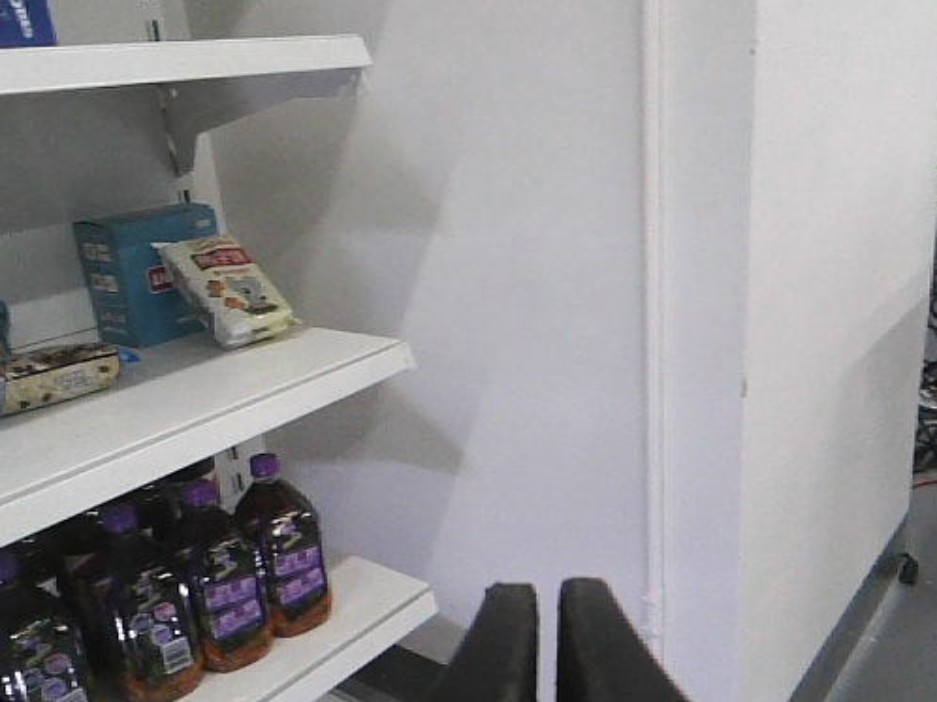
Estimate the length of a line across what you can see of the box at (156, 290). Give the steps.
True span ≈ 14.5 cm
Edges: (142, 211), (166, 339)
Span in pixels = √((166 - 142)² + (339 - 211)²) = 130 px
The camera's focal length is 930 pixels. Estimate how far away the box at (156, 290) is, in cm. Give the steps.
Distance from the camera = focal length · true span / span in pixels = 930 · 14.5 / 130 = 103.7 cm
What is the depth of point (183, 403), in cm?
87.4
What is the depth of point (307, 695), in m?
0.996
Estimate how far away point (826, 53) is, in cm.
103.7
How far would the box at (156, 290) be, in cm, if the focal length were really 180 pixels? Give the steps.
Distance from the camera = focal length · true span / span in pixels = 180 · 14.5 / 130 = 20.1 cm
